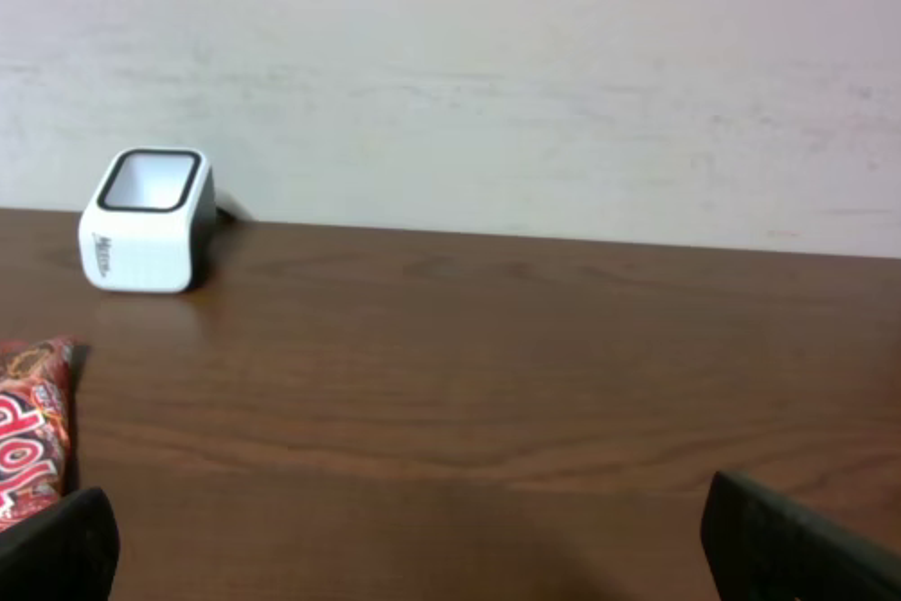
Okay, so there's the white barcode scanner. Is the red snack packet farther from the camera than that, or closer? closer
The red snack packet remains still. In the picture, must the white barcode scanner travel down or up to get to it? down
Would the white barcode scanner be too wide to fit between fingers spread 6.7 inches apart? No
